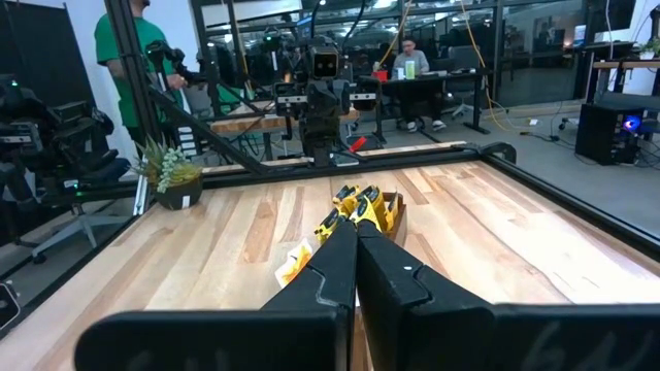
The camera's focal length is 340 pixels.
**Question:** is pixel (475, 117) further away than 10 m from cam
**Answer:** No.

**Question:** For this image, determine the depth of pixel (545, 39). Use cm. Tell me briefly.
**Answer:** Relative to the camera, pixel (545, 39) sits at a depth of 466 cm.

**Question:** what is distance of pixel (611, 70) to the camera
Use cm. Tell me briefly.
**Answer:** The range from the camera to pixel (611, 70) is 335 cm.

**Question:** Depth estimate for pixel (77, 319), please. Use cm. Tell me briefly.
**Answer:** The camera sees pixel (77, 319) at a depth of 37 cm.

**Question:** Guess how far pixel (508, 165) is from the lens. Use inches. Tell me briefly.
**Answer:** Relative to the camera, pixel (508, 165) sits at a depth of 27 in.

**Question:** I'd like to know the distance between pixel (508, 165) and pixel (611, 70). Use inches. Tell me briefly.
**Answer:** The estimated distance from pixel (611, 70) to pixel (508, 165) is 150 in.

